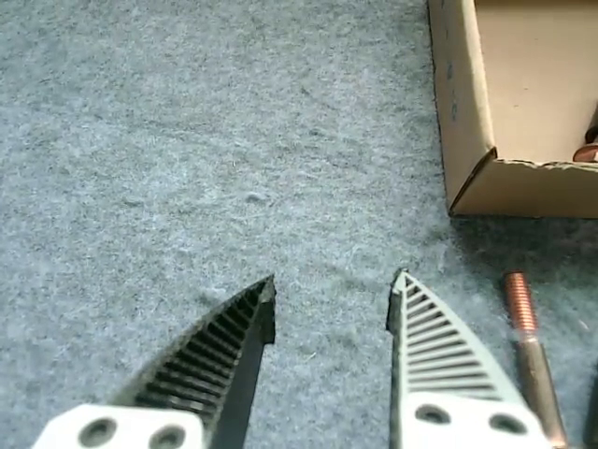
How much depth separates the point at column 544, row 249 from the point at column 309, row 95?
(A) 2.3 centimetres
(B) 4.3 centimetres
Answer:
(B)
How much depth separates the point at column 463, row 376 from the point at column 208, row 76?
(A) 32.6 centimetres
(B) 15.3 centimetres
(C) 69.5 centimetres
Answer:
(B)
How much depth separates the point at column 324, row 257 from the point at column 381, row 19?
(A) 3.5 centimetres
(B) 10.5 centimetres
(C) 6.1 centimetres
Answer:
(C)
